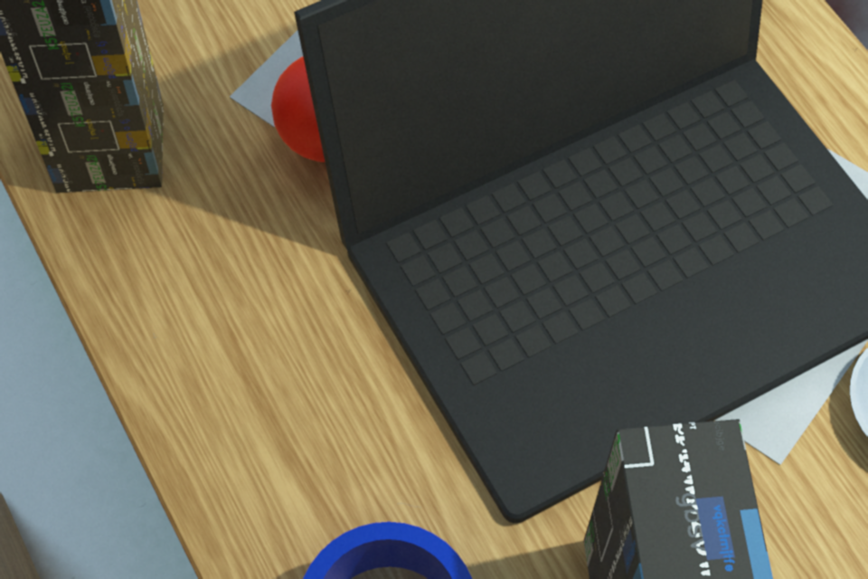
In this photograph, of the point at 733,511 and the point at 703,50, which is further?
the point at 703,50

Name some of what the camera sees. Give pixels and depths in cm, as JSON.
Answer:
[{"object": "laptop", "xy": [581, 218], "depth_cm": 95.0}]

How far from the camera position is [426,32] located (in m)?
0.843

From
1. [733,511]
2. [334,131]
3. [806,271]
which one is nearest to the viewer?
[733,511]

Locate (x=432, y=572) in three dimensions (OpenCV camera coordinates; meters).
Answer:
(-0.001, 0.157, 0.835)

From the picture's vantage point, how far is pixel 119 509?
1.717m

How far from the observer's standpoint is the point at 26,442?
69.06 inches

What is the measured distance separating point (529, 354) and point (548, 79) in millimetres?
169

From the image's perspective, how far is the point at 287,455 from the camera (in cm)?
88.6

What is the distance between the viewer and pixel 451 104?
2.934 ft

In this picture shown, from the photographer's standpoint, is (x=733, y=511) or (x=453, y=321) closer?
(x=733, y=511)

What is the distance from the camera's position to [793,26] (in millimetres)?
1040

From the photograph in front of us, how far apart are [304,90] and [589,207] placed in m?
0.194

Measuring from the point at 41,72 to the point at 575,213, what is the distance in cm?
33.6

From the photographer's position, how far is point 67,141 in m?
0.919

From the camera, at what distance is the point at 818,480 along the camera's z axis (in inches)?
34.71

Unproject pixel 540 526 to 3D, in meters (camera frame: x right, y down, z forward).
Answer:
(0.061, 0.137, 0.866)

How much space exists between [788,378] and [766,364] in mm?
16
